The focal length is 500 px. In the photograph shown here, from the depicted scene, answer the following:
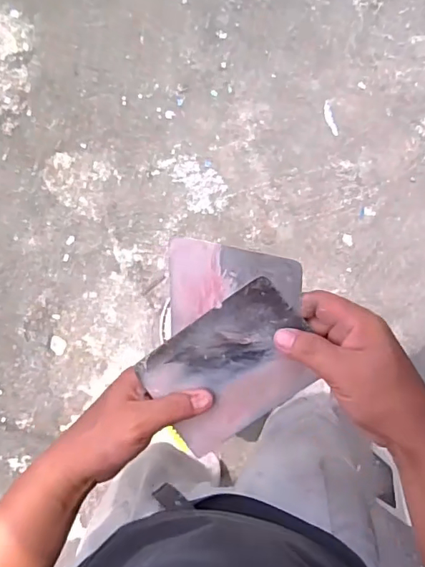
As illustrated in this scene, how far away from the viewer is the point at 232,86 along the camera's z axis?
147.2 cm

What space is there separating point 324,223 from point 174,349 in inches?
44.06

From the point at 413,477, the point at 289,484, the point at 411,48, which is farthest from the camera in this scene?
the point at 411,48

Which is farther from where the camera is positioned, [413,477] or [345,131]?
[345,131]

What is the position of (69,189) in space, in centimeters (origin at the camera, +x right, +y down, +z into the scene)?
(-39.2, -25.7, 139.9)

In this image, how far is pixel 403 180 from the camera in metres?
1.475

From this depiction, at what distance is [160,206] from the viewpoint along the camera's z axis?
1409mm

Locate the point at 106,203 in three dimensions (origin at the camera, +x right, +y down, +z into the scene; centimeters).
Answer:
(-29.3, -22.1, 140.3)

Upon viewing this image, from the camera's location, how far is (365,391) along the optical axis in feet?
1.114

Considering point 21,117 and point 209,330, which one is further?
point 21,117

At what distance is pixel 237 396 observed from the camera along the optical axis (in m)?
0.397

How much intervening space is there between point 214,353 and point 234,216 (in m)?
1.058

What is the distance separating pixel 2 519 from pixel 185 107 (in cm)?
128.8

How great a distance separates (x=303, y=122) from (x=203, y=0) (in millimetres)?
468

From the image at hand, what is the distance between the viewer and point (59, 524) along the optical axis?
384mm

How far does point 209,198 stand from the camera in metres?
1.418

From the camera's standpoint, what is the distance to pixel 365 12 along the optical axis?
1.531 metres

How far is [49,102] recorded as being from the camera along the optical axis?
1439 millimetres

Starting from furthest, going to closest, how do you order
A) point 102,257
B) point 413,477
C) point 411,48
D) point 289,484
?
point 411,48, point 102,257, point 289,484, point 413,477

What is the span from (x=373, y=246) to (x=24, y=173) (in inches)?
39.45

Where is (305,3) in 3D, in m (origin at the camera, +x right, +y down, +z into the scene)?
(0.287, -0.857, 1.539)

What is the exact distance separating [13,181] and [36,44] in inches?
16.15

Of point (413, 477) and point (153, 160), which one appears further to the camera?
point (153, 160)
